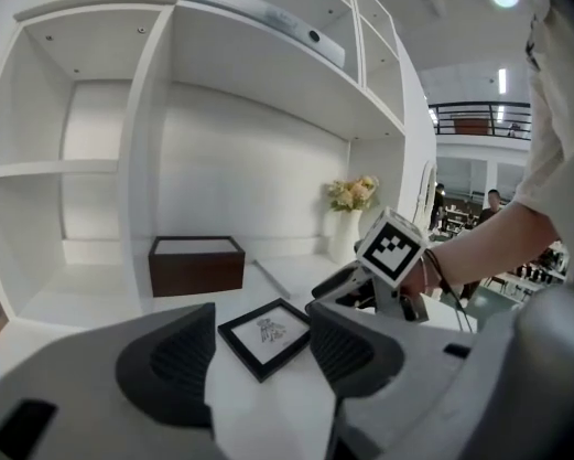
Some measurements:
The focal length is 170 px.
closer one? pixel column 368, row 164 / pixel column 149, row 100
pixel column 149, row 100
Where along the depth axis is pixel column 263, row 154, counting from the camera, in centimeters?
around 47.3 cm
Estimate how far pixel column 186, row 108 lies from pixel column 149, row 100 in the physical scene. [centimeters]
around 22.0 cm
Pixel column 186, row 108 or pixel column 309, row 118: which one is farther away from the camera?
pixel column 309, row 118
